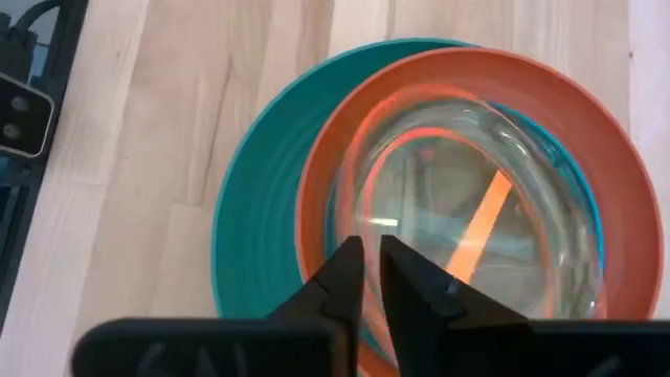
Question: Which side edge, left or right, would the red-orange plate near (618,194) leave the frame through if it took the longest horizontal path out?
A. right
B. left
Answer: B. left

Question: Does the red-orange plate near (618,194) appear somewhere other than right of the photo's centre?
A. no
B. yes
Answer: A. no

